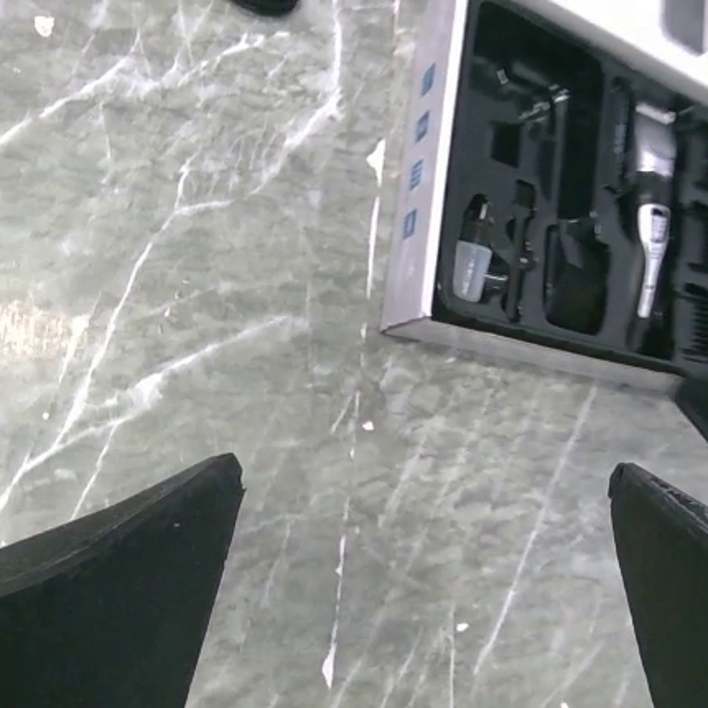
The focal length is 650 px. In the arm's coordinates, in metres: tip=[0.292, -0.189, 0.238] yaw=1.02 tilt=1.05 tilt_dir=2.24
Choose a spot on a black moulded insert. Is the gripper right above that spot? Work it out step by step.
Black moulded insert: at (547, 106)
Spot straight below the gripper: (226, 457)
Error right in the image ≈ 0.197 m
Error up in the image ≈ 0.237 m
Image right, in the arm's axes = (cos(yaw), sin(yaw)) = (cos(1.02), sin(1.02)) = (0.523, 0.852)
Image up, in the arm's axes = (-sin(yaw), cos(yaw)) = (-0.852, 0.523)
Move = error right × image right + error up × image up = 0.197 × (0.523, 0.852) + 0.237 × (-0.852, 0.523) = (-0.099, 0.292) m
New position = tip + move = (0.292, -0.189) + (-0.099, 0.292) = (0.193, 0.103) m
Length of the move = √((-0.099)² + 0.292²) = 0.308 m
Lined up (within 0.02 m)? 0.308 ≥ 0.02, so no
